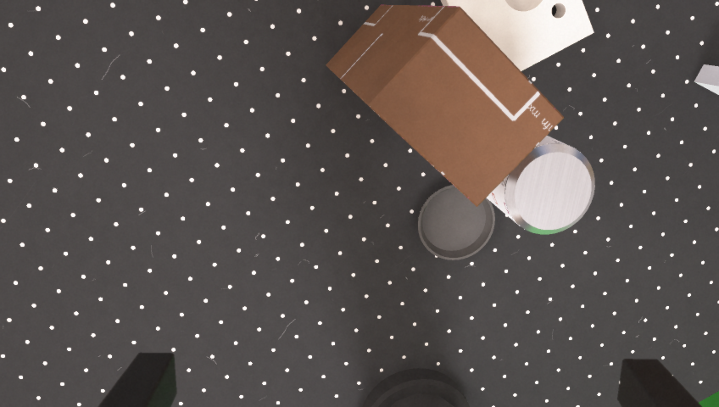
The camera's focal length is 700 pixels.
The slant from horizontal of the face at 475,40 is 0°.
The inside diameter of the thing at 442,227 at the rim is 5.6 cm.
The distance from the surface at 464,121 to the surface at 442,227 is 23.0 cm.
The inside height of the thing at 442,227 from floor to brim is 0.7 cm.
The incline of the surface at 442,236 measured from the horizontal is 0°.
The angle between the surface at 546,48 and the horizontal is 0°.
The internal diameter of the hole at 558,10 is 1.0 cm.
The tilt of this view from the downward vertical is 18°.
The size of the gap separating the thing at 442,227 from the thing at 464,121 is 5.3 cm.
